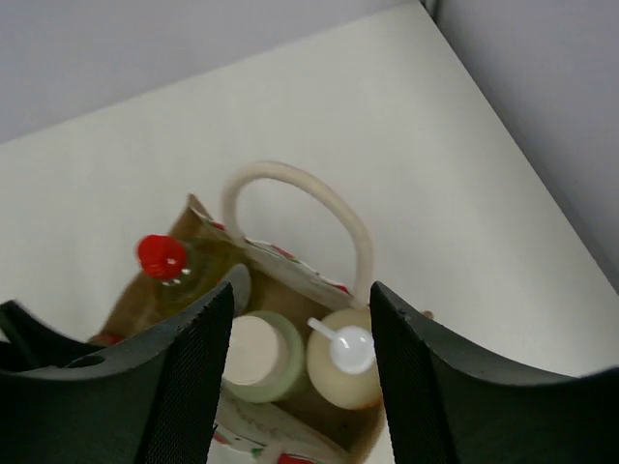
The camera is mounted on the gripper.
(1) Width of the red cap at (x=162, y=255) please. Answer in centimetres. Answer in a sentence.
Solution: The red cap at (x=162, y=255) has a width of 3.1 cm.
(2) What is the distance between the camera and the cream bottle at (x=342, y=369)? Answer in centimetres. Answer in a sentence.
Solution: The distance from the camera to the cream bottle at (x=342, y=369) is 24.2 cm.
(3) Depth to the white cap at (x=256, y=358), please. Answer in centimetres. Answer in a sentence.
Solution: Looking through the camera, the white cap at (x=256, y=358) is about 26.0 cm away.
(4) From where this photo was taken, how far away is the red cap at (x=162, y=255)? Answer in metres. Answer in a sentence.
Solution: From the viewpoint of this photo, the red cap at (x=162, y=255) is 0.246 m away.
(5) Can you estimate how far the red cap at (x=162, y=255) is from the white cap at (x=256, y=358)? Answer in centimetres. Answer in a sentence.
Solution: As the crow flies, the white cap at (x=256, y=358) to the red cap at (x=162, y=255) is 9.4 cm.
